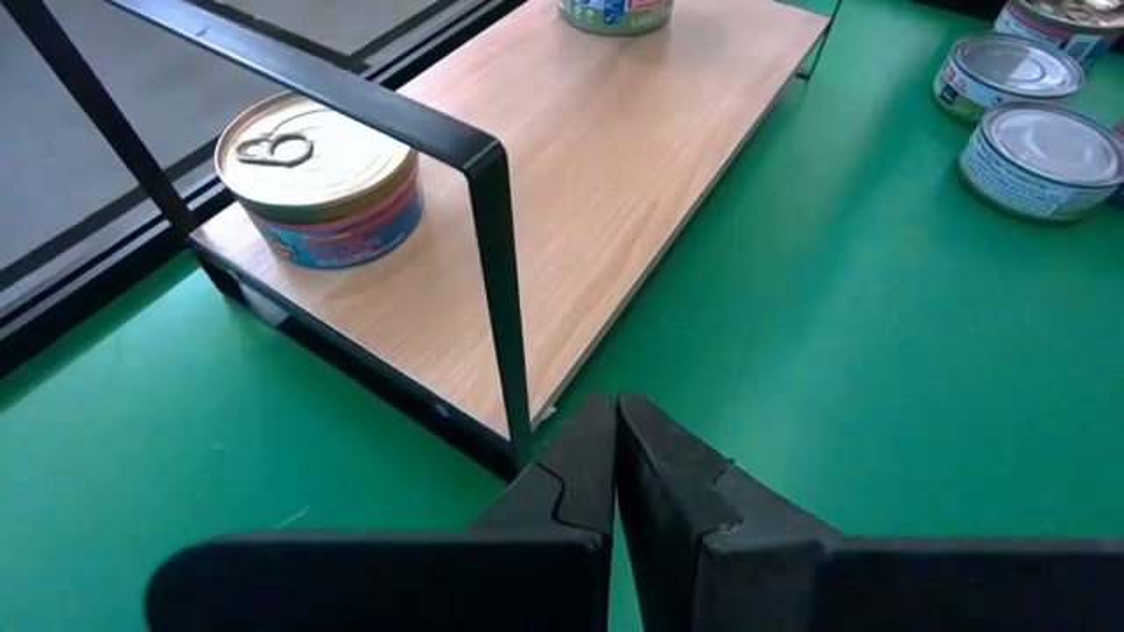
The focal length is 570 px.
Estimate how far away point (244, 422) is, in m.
0.268
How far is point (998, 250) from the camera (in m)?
0.337
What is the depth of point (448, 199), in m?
0.295
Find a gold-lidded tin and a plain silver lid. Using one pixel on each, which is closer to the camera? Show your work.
Gold-lidded tin: at (318, 172), depth: about 24.3 cm
Plain silver lid: at (1024, 69), depth: about 40.2 cm
Compare the depths: 24.3 < 40.2
Closer to the camera: gold-lidded tin
